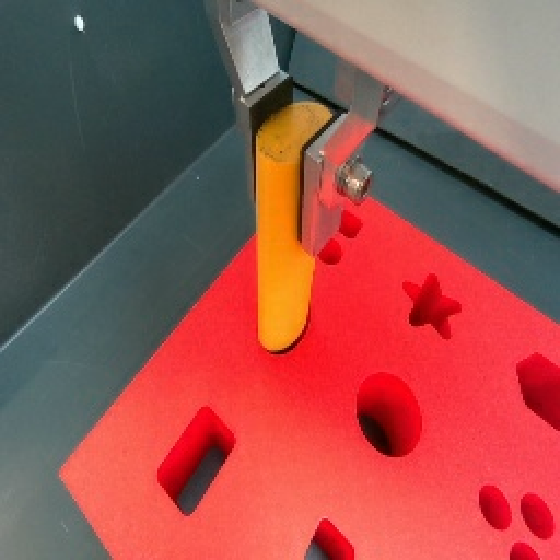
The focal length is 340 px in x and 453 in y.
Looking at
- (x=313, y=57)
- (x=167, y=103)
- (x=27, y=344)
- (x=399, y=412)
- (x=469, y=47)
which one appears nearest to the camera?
(x=469, y=47)

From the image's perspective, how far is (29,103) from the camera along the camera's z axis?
222 mm

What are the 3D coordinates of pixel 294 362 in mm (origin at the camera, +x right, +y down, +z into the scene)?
(12, 35, 193)

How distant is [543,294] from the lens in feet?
0.936

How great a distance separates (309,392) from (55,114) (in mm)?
222

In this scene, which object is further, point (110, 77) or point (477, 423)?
point (110, 77)

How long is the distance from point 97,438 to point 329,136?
0.153m

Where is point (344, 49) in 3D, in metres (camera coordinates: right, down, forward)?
(0.017, -0.041, 0.079)

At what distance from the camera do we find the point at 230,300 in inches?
8.26

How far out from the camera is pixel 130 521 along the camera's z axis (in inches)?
6.00

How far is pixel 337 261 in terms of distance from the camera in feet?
0.785

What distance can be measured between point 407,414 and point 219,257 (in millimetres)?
171

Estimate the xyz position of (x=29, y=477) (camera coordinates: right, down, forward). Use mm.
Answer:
(-147, 90, 203)

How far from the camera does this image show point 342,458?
0.556 feet

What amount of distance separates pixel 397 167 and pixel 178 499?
304 millimetres

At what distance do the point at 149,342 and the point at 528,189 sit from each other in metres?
0.352

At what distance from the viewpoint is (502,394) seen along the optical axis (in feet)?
0.620

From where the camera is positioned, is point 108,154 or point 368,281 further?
point 108,154

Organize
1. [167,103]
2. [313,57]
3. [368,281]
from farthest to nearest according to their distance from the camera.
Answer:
[313,57] → [167,103] → [368,281]

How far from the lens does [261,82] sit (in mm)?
124

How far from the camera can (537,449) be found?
17.6cm

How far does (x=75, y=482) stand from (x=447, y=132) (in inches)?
14.75

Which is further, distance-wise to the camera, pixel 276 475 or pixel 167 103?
pixel 167 103
